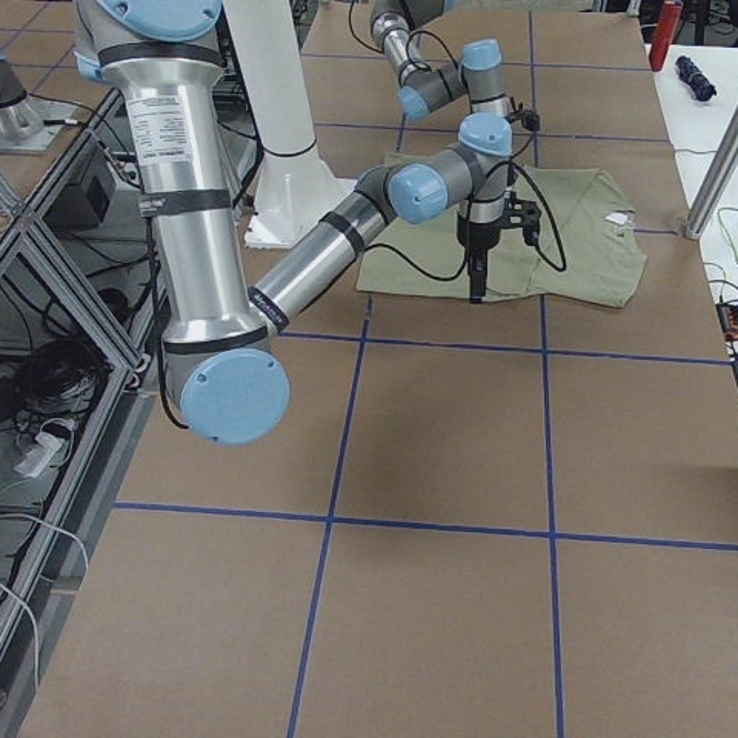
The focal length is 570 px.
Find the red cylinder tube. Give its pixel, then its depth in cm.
(668, 22), 197.6 cm
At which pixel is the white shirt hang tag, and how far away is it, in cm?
(615, 217), 147.3 cm
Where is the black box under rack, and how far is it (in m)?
(83, 203), 2.426 m
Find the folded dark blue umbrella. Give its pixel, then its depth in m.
(703, 89), 1.966 m
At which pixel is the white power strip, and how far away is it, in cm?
(46, 446), 184.7 cm
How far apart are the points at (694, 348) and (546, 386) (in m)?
0.348
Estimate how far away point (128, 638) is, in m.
0.910
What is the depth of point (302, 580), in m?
0.958
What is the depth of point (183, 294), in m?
0.617
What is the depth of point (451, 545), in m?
0.995
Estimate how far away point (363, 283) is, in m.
1.328
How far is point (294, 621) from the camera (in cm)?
92.5
